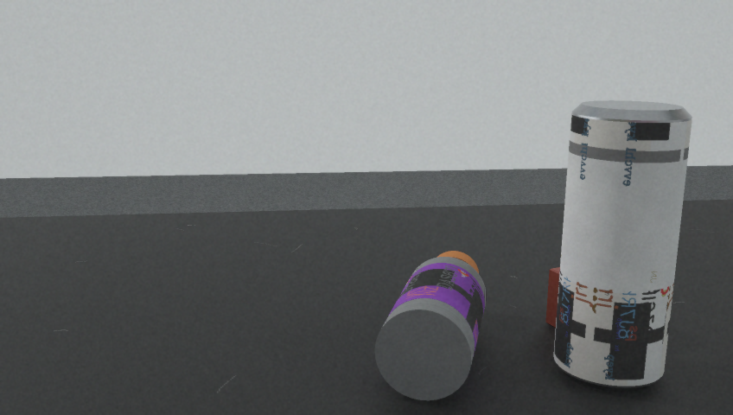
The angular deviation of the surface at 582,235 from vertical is 0°.
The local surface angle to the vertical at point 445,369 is 0°.
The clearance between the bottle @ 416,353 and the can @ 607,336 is 0.04 m.
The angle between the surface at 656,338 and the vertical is 0°.
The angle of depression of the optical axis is 14°.
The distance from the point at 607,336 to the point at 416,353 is 0.09 m.
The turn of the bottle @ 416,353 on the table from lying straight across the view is 77°.
